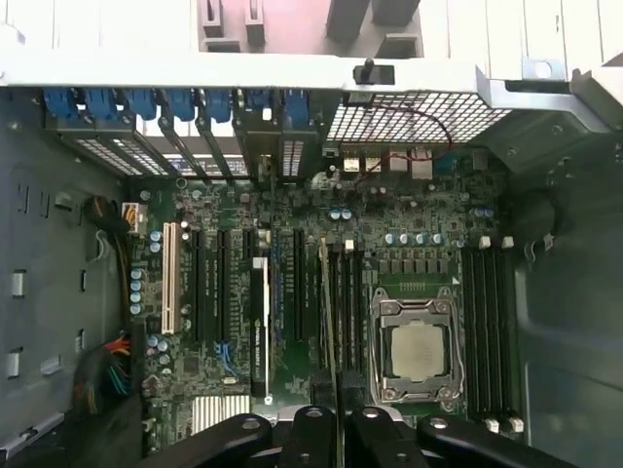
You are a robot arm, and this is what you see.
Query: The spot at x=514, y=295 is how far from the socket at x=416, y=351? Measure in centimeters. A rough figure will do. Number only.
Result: 10
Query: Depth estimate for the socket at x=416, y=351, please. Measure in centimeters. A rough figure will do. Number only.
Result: 31
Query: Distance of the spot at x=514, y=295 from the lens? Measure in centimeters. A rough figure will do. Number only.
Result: 33
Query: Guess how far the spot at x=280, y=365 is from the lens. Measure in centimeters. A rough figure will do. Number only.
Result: 31
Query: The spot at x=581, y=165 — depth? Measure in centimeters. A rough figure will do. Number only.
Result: 25
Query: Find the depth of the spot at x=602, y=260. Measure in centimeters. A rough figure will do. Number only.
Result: 24
